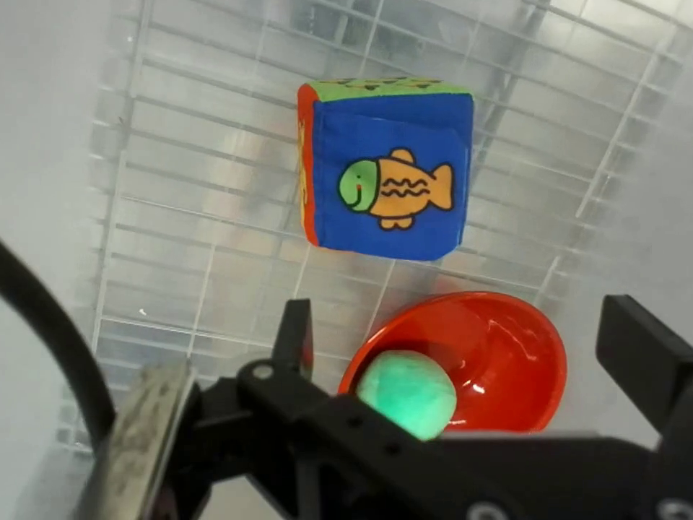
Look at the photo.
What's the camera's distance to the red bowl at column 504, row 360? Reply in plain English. Judging by eye, the red bowl at column 504, row 360 is 407 millimeters from the camera.
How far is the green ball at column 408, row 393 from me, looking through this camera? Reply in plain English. In this image, the depth of the green ball at column 408, row 393 is roughly 364 millimeters.
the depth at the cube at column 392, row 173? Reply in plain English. The depth of the cube at column 392, row 173 is 251 millimeters.
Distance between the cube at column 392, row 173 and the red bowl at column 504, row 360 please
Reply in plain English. The direct distance between the cube at column 392, row 173 and the red bowl at column 504, row 360 works out to 221 millimeters.
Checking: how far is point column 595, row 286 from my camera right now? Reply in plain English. The range from the camera to point column 595, row 286 is 409 millimeters.
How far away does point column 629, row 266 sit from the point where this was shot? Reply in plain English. Along the camera's viewing axis, point column 629, row 266 is 405 millimeters out.
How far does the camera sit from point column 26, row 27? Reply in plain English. Point column 26, row 27 lies at roughly 283 millimeters from the camera.
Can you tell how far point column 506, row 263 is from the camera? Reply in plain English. The distance from the camera to point column 506, row 263 is 387 millimeters.
